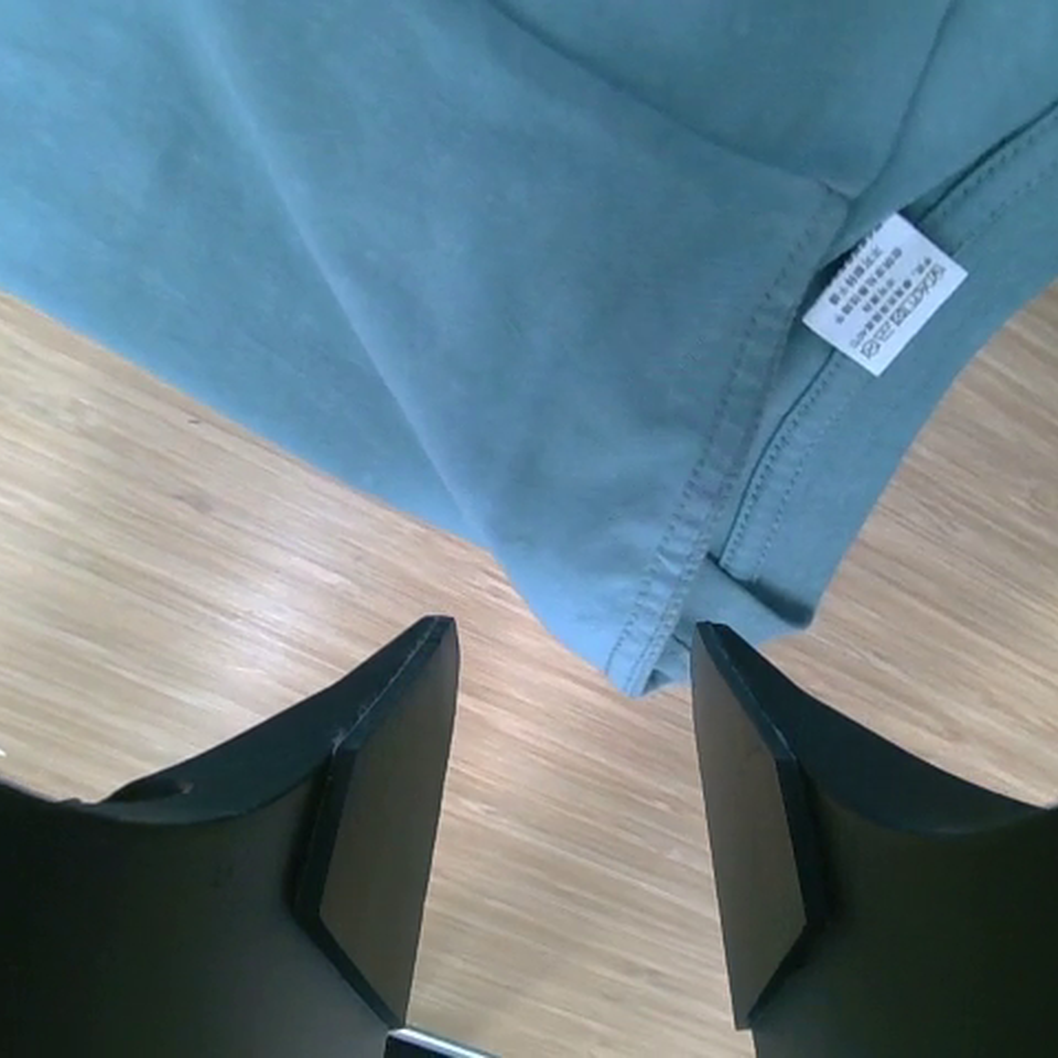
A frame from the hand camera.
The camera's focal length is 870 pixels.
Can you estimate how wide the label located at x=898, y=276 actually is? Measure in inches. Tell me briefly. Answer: The physical width of the label located at x=898, y=276 comes out to 1.0 inches.
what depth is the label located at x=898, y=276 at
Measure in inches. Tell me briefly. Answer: The label located at x=898, y=276 sits 6.4 inches from the camera.
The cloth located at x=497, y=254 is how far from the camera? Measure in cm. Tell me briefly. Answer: The camera is separated from the cloth located at x=497, y=254 by 16.6 centimetres.
